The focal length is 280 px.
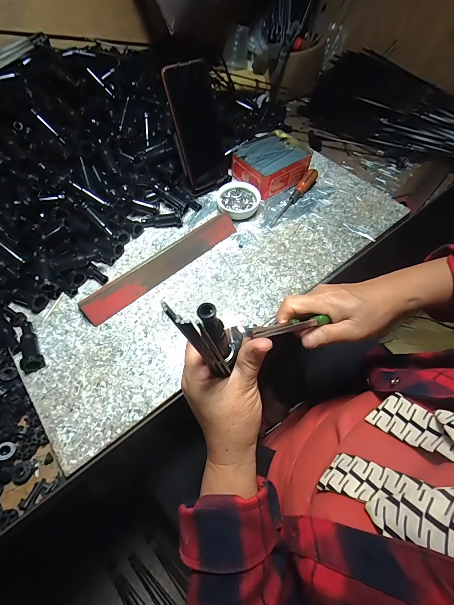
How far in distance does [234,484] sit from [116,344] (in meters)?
0.220

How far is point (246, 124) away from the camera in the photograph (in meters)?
0.579

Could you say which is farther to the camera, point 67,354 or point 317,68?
point 317,68

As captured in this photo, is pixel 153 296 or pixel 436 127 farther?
pixel 436 127

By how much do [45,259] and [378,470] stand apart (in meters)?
0.446

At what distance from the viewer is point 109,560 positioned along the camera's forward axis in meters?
0.837

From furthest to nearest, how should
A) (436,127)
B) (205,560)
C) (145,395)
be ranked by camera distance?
(436,127), (145,395), (205,560)

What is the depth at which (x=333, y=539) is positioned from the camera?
0.197 metres

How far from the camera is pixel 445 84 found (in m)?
0.567

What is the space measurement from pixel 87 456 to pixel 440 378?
1.180 ft

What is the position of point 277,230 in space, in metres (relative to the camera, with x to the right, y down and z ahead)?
(0.085, -0.122, 0.469)

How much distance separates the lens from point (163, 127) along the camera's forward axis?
52.1 cm

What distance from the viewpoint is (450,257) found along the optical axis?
30.7 cm

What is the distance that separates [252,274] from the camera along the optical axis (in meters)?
0.421

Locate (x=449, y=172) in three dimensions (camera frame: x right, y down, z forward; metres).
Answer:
(0.455, -0.266, 0.569)

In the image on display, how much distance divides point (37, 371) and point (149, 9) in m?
0.648

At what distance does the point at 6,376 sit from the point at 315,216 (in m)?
0.506

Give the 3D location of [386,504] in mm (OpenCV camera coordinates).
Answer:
(108, 137, 188)

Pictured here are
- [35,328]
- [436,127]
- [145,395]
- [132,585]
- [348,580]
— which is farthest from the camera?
[132,585]

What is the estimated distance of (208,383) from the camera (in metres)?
0.231

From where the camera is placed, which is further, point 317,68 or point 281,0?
point 317,68

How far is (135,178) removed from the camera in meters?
0.455

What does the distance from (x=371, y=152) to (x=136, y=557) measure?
1.283 m
